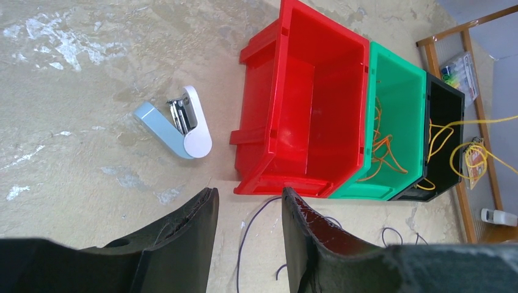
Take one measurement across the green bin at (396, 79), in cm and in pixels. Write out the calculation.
Physical span ≈ 18.2 cm
Edges: (372, 199), (409, 62)
Apparent span = √((409 - 372)² + (199 - 62)²) = 142 px
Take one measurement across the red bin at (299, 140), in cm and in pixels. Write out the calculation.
Physical span ≈ 13.0 cm
Edges: (243, 95), (365, 102)
Apparent span = √((365 - 243)² + (102 - 95)²) = 122 px
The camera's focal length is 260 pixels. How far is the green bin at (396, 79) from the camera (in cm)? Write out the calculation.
Depth = focal length · physical span / apparent span = 260 · 18.2 / 142 = 33.3 cm
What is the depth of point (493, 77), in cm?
69.3
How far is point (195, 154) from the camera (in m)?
0.23
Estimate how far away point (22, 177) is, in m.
0.19
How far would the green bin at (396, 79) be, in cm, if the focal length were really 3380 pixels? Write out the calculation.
Depth = focal length · physical span / apparent span = 3380 · 18.2 / 142 = 433.2 cm
